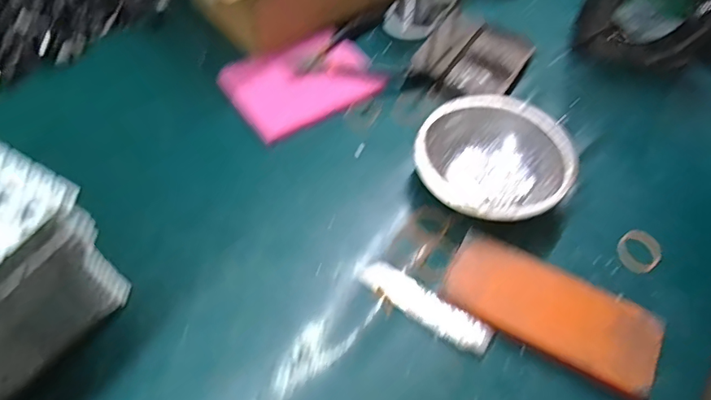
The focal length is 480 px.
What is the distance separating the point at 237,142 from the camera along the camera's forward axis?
0.460 m

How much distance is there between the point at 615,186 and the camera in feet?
1.406

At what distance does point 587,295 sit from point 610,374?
0.057 metres

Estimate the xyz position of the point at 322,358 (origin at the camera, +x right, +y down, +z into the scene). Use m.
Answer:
(-0.023, 0.112, 0.338)

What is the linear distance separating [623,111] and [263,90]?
1.181ft

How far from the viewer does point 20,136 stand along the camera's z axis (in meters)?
0.428

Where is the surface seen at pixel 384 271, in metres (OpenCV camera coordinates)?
(0.023, 0.056, 0.374)

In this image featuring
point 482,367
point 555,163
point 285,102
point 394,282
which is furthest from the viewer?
point 285,102

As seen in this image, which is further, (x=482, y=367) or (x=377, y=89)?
(x=377, y=89)

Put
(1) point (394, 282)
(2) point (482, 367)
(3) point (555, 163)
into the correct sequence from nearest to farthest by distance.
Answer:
(2) point (482, 367), (1) point (394, 282), (3) point (555, 163)

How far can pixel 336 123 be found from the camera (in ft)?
1.558

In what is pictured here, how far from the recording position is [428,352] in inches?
13.44

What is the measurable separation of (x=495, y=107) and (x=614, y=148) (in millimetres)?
122

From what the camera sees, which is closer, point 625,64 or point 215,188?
point 215,188

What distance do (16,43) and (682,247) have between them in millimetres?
666

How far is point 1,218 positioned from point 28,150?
0.206 meters

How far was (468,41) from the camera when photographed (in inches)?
20.40

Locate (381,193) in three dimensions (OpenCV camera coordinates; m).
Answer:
(0.023, -0.006, 0.422)

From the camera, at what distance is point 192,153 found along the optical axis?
449 mm

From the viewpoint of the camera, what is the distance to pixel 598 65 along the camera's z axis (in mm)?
512

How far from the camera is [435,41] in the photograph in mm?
490

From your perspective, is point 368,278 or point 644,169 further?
point 644,169

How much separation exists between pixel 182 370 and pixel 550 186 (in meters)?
0.323
